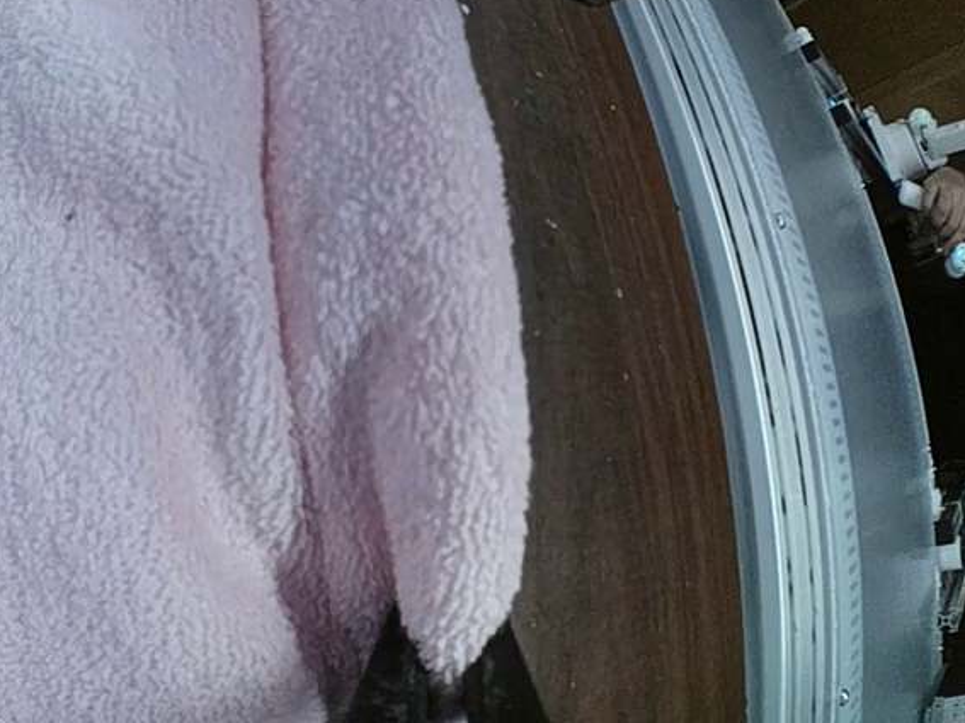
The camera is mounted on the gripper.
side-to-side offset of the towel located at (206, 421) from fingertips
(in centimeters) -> To be in line with the towel located at (206, 421), the fingertips should slide 3.7 cm left.
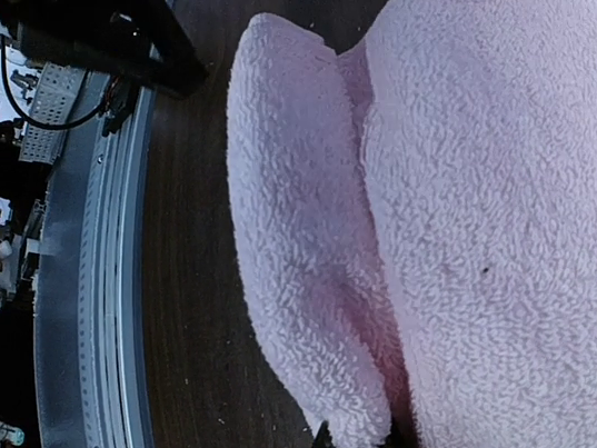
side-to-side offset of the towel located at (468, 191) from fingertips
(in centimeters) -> To be in line with the towel located at (468, 191), the fingertips should slide 2.5 cm right.
